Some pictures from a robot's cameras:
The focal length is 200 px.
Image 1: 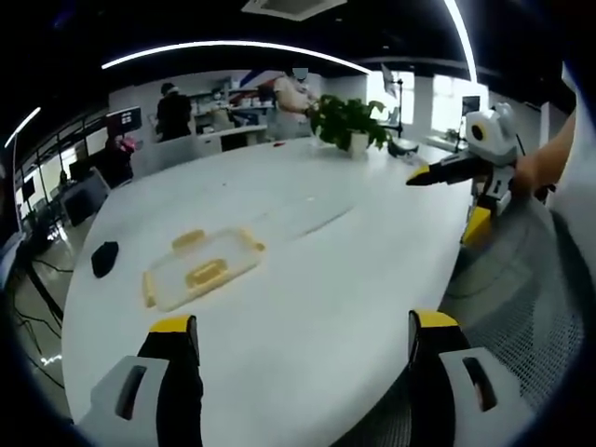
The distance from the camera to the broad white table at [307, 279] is twenty-five centimetres.
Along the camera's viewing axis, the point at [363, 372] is fourteen centimetres out.
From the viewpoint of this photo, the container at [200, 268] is twenty-two centimetres away.
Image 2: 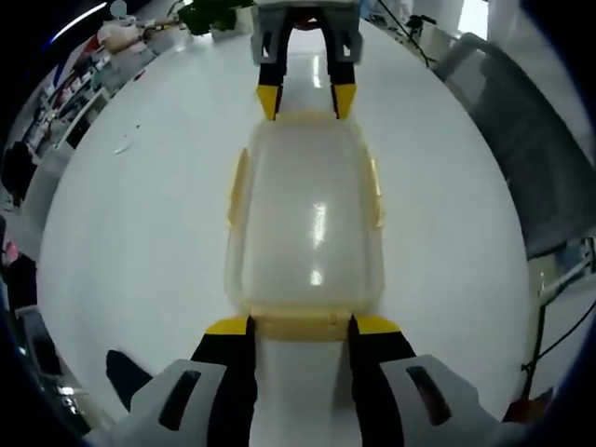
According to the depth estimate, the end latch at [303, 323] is eleven centimetres from the camera.
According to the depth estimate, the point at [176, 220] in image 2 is sixteen centimetres from the camera.
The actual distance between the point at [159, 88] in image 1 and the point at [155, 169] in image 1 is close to three hundred seventy-four centimetres.
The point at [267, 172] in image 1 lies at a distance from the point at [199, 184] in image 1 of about twenty-four centimetres.
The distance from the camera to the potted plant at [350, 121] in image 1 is seventy-two centimetres.
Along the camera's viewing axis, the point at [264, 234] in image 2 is fifteen centimetres out.
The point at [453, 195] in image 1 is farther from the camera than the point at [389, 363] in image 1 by thirty-six centimetres.
